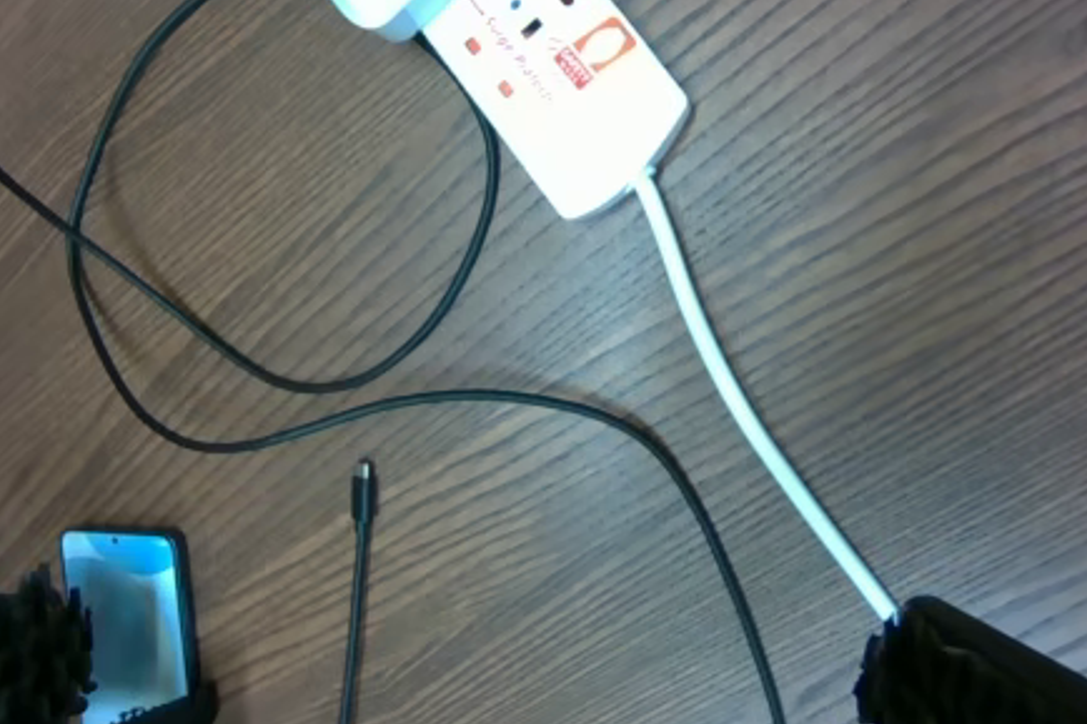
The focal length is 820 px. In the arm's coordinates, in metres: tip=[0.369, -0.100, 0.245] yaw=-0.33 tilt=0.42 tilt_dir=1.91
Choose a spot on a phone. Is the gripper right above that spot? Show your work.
Phone: pixel (123, 564)
Going straight down, the gripper lands at: (665, 360)
Error right in the picture ≈ -0.271 m
Error up in the picture ≈ -0.117 m
Picture right, in the arm's axes = (cos(yaw), sin(yaw)) = (cos(-0.33), sin(-0.33)) = (0.946, -0.324)
Picture up, in the arm's axes = (-sin(yaw), cos(yaw)) = (0.324, 0.946)
Move = error right × picture right + error up × picture up = -0.271 × (0.946, -0.324) + (-0.117) × (0.324, 0.946) = (-0.294, -0.023) m
Target = tip + move = (0.369, -0.100) + (-0.294, -0.023) = (0.075, -0.123) m
Distance to move = √((-0.294)² + (-0.023)²) = 0.295 m
Lined up (within 0.02 m)? 0.295 ≥ 0.02, so no
